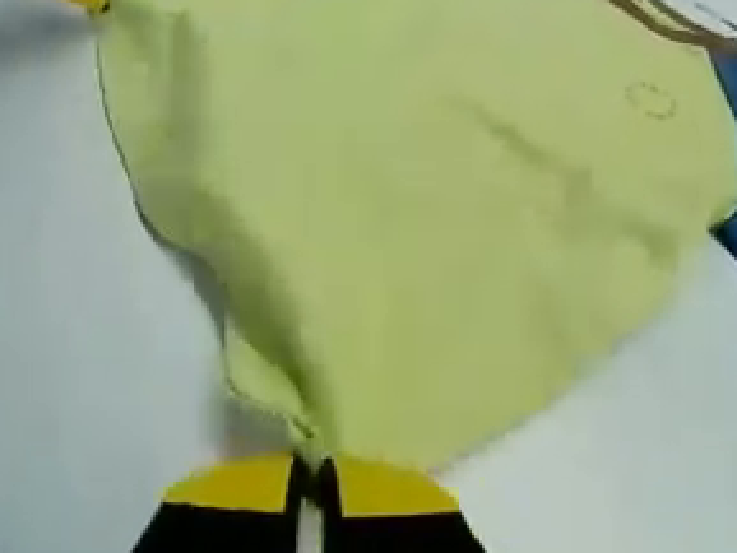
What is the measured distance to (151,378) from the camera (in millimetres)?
166

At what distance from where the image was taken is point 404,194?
207 mm

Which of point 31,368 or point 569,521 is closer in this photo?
point 569,521

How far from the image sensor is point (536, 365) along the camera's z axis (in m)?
0.171

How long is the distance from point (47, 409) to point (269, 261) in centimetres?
9.3

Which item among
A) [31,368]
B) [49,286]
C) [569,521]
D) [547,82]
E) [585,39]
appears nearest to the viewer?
[569,521]

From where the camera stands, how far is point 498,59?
0.279m

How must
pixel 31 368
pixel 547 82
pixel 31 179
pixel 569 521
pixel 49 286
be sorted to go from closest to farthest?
1. pixel 569 521
2. pixel 31 368
3. pixel 49 286
4. pixel 31 179
5. pixel 547 82

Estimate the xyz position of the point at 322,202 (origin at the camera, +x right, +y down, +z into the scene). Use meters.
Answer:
(-0.017, -0.027, 0.199)

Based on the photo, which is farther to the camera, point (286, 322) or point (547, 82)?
point (547, 82)

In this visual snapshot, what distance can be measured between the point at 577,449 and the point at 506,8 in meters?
0.287

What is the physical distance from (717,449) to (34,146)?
33.2 centimetres

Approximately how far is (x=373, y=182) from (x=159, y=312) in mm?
95

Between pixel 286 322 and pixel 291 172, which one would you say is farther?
pixel 291 172

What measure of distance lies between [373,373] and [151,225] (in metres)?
0.113

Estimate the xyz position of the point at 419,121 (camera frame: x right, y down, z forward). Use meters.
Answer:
(0.024, -0.071, 0.239)

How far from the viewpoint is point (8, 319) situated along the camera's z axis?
174 millimetres

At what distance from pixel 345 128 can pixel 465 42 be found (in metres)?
0.115

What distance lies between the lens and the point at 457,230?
201mm

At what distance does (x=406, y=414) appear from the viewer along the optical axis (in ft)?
0.492

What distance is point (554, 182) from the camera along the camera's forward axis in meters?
0.219

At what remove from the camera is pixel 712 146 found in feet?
0.797

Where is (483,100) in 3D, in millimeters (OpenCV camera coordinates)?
(58, -85, 251)
